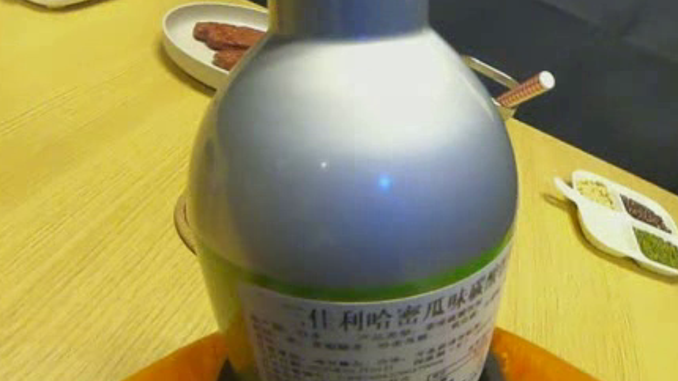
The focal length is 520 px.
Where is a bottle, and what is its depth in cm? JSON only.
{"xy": [350, 169], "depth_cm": 7.6}
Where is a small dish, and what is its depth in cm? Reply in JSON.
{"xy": [625, 221], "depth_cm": 47.0}
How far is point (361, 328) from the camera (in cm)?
8.2
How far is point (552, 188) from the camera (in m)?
0.510
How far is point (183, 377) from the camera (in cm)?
11.0
